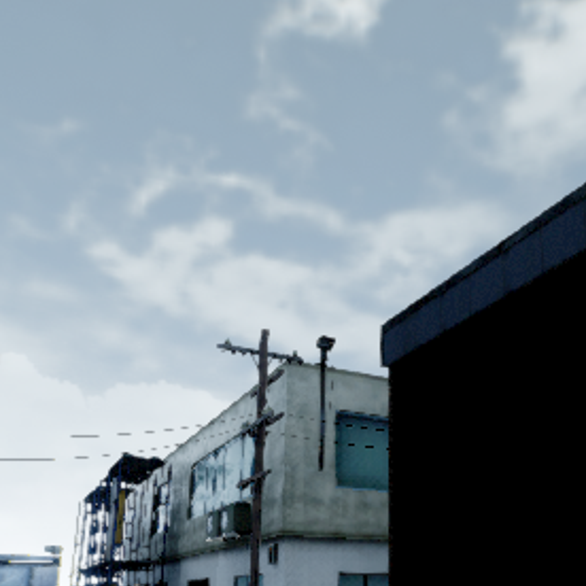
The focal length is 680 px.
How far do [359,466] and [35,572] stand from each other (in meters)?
35.4

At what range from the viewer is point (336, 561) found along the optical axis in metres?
18.3

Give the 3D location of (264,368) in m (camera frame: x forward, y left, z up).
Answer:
(17.50, 0.69, -2.08)

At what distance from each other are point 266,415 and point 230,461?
29.1 ft

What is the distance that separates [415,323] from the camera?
6669 millimetres

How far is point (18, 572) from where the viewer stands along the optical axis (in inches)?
1791

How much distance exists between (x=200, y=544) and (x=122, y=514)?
13.8ft

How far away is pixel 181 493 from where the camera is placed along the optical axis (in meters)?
29.3

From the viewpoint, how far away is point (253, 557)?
15.4 m

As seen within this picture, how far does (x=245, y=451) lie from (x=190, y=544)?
6600 millimetres

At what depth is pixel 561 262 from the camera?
4901mm

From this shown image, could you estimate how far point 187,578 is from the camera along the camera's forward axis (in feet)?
87.1

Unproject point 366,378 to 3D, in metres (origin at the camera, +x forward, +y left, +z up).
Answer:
(20.94, -2.31, -2.82)

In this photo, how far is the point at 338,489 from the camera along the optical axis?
1910cm

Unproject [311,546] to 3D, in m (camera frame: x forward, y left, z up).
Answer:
(18.24, -0.50, -7.24)

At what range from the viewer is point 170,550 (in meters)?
29.3
